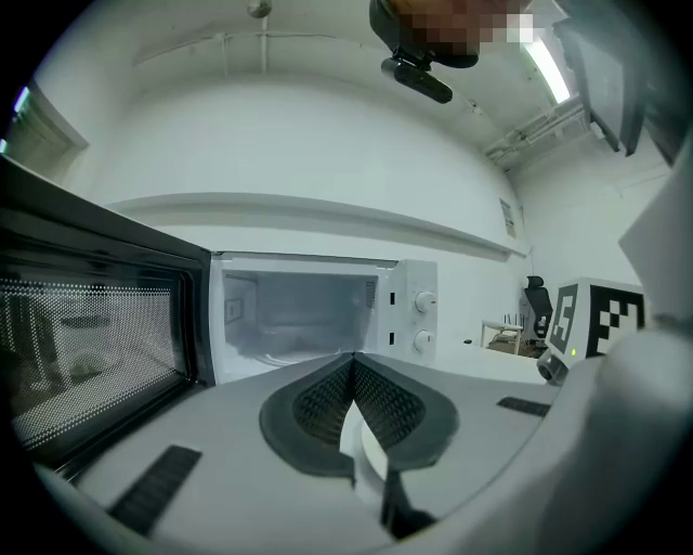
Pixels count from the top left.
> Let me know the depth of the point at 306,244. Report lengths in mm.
1016 mm
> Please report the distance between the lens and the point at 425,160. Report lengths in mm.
1236 mm
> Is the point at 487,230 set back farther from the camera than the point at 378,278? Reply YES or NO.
YES
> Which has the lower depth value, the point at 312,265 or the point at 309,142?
the point at 312,265
